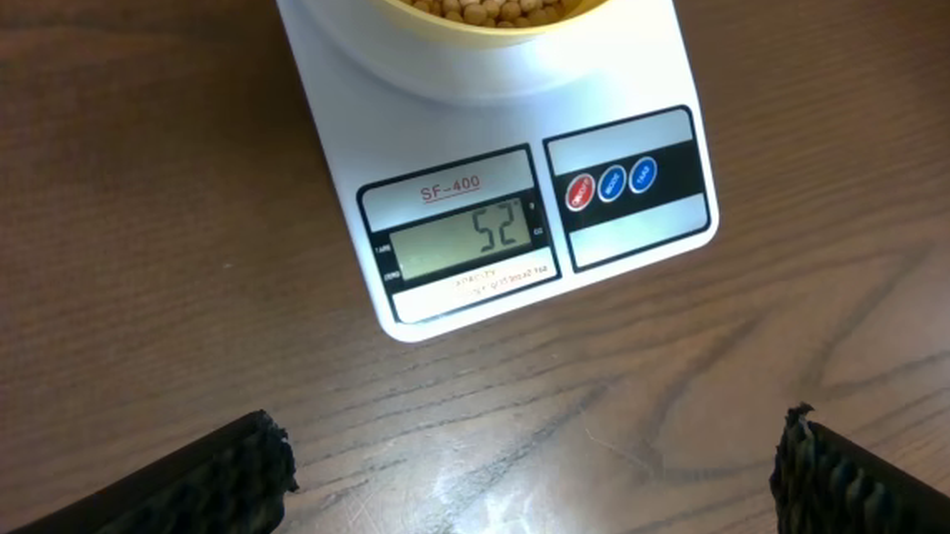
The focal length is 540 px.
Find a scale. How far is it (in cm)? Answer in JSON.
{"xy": [519, 160], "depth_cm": 21.0}
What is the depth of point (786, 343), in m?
0.269
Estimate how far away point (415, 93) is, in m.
0.194
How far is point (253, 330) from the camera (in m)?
0.205
